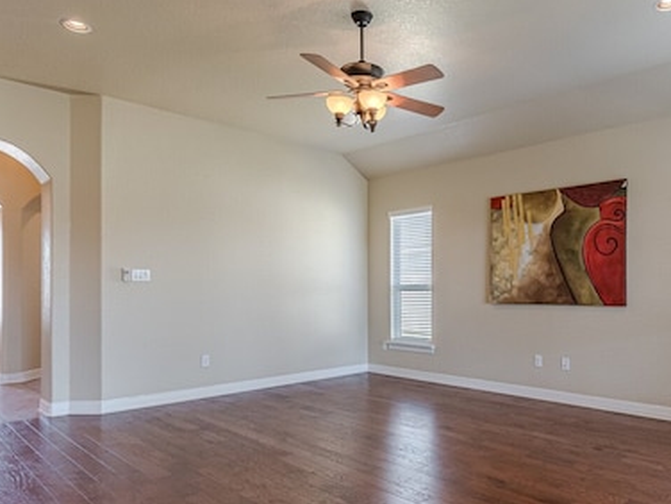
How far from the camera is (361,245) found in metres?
7.49

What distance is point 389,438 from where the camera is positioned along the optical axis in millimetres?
4101

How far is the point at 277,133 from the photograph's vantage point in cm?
637

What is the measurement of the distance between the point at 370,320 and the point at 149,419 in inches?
133

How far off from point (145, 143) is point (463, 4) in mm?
3528

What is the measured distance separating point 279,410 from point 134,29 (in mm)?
3404

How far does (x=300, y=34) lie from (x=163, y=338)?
3.35m

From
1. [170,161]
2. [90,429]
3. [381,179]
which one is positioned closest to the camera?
[90,429]

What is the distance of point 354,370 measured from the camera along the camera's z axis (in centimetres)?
726

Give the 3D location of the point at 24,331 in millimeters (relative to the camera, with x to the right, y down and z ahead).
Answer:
(-3988, 1061, 7369)

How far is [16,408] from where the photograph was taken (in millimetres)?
5628

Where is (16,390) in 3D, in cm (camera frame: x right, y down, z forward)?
(-371, 166, 665)

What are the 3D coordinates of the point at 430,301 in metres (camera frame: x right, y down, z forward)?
(1.25, 0.64, 6.68)

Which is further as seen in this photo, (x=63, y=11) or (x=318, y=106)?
(x=318, y=106)

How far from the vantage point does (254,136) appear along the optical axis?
6424 mm

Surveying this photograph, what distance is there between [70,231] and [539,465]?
15.2 feet

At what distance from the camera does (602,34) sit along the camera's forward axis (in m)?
3.61

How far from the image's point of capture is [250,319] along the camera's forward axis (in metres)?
6.28

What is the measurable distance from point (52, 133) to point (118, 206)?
843 millimetres

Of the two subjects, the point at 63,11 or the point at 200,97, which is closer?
the point at 63,11

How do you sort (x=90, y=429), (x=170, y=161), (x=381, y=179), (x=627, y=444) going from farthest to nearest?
(x=381, y=179), (x=170, y=161), (x=90, y=429), (x=627, y=444)

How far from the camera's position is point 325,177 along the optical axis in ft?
23.3
